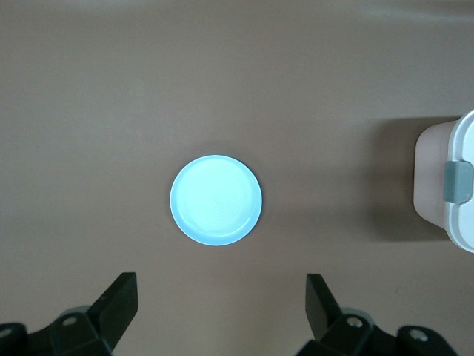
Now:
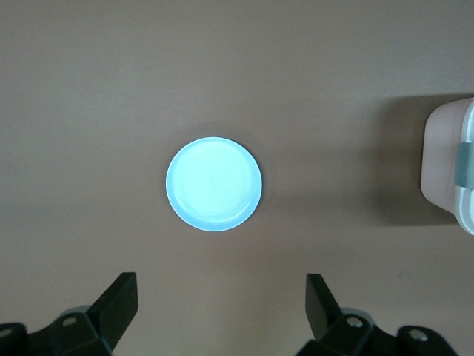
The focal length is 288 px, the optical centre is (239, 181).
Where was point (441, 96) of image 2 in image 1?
[429, 119]
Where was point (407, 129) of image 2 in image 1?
[399, 149]
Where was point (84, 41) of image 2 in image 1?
[97, 65]
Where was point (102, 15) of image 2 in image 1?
[115, 42]
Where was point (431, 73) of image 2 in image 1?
[419, 98]
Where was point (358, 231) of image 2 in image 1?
[355, 246]
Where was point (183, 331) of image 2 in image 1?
[183, 346]
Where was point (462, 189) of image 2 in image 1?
[451, 205]
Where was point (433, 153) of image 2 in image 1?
[424, 172]
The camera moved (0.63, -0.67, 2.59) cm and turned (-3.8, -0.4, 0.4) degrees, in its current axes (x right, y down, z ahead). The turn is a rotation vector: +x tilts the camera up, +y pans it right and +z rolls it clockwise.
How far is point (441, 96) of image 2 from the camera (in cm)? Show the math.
In image 1: (429, 119)
Lens distortion: small
Without the rotation = (429, 119) rotated by (3.8, 0.4, -0.4) degrees = (435, 97)
Disparity in x = 435 - 441 = -6 px, too small to triangulate
Depth ≈ 53.8 cm
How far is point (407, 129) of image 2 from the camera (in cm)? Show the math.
In image 1: (399, 149)
Lens distortion: small
Without the rotation = (399, 149) rotated by (3.8, 0.4, -0.4) degrees = (403, 128)
Disparity in x = 403 - 407 = -4 px, too small to triangulate
Depth ≈ 54.9 cm
